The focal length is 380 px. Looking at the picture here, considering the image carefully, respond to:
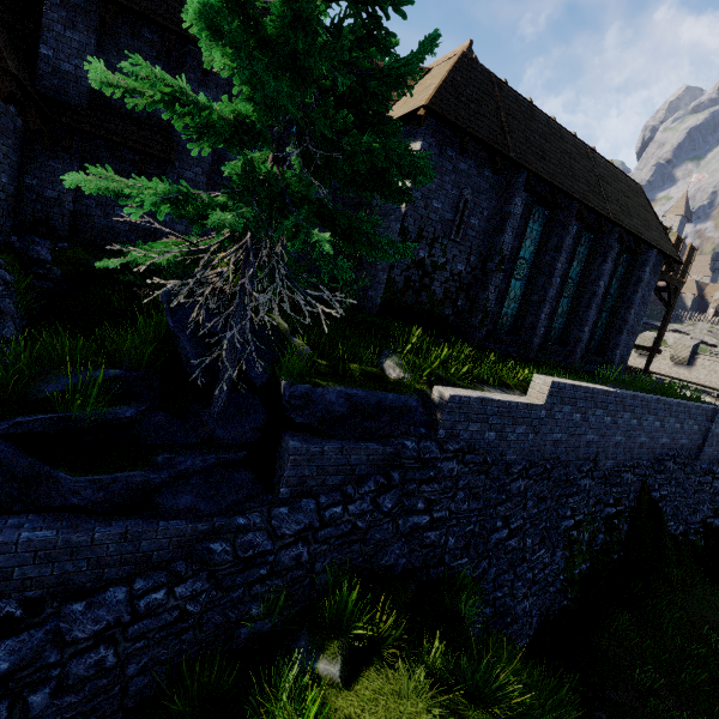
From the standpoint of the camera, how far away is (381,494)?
7016 millimetres

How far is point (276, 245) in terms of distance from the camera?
19.5 ft

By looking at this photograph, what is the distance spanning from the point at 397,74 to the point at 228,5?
8.66ft

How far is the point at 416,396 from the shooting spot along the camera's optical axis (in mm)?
7615

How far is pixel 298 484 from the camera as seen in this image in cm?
638

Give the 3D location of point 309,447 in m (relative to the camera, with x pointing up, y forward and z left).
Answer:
(-1.43, 6.29, 0.81)

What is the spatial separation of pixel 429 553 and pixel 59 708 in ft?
19.3

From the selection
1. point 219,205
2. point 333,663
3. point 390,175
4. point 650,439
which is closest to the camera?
point 219,205

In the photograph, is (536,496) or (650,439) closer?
(536,496)

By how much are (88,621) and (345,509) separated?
371cm

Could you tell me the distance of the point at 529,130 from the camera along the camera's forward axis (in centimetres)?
1308

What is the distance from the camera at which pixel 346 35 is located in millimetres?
5278

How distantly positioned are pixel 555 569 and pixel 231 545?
8.65 m

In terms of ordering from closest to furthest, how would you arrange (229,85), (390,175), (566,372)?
(390,175) → (229,85) → (566,372)

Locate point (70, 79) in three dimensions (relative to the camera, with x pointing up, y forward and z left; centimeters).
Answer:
(669, 912, 692)

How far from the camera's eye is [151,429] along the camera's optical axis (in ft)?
20.0

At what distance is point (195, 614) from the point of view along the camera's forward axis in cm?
571

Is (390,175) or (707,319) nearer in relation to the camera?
(390,175)

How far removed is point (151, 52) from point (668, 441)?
19203 millimetres

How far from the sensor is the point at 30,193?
9.36 m

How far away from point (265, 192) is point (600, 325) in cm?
1723

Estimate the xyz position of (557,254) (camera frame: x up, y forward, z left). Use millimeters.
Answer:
(3901, 14055, -7365)

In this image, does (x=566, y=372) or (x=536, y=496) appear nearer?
(x=536, y=496)
